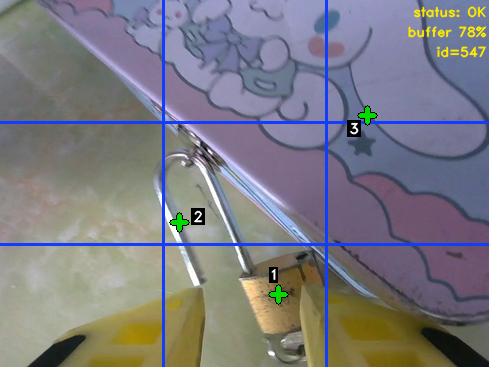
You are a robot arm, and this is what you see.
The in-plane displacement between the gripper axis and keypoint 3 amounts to three centimetres right and six centimetres up.
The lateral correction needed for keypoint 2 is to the left.
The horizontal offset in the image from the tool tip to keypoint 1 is one centimetre right.
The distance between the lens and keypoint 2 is fifteen centimetres.
